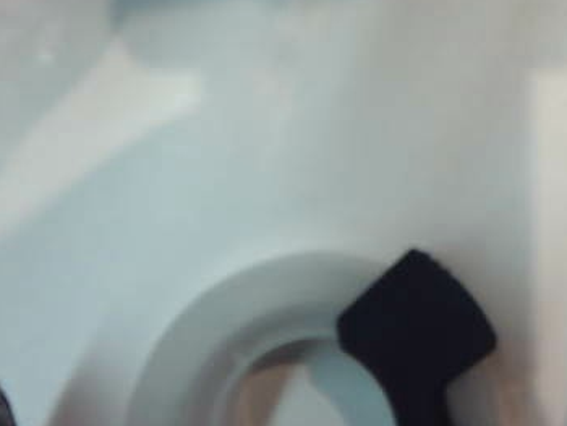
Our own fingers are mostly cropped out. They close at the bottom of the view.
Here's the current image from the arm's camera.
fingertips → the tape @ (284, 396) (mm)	15
